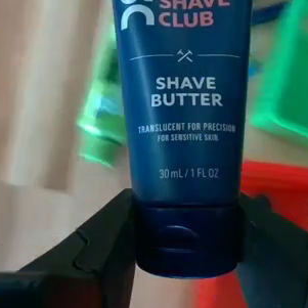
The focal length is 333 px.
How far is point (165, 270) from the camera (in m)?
0.087
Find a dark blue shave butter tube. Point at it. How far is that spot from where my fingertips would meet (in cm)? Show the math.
Where the fingertips would meet: at (183, 212), depth ≈ 11.0 cm
Dark blue shave butter tube: at (180, 121), depth ≈ 8.3 cm
Forward = object depth - fingertip depth = 8.3 - 11.0 = -2.7 cm
Right of the fingertips ≈ -0.3 cm
Down from the fingertips ≈ -2.7 cm
Straight-line distance = sqrt(forward^2 + right^2 + down^2) = sqrt((-2.7)^2 + (-0.3)^2 + (-2.7)^2) = 3.8 cm
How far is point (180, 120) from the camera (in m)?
0.083
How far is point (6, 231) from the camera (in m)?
0.216
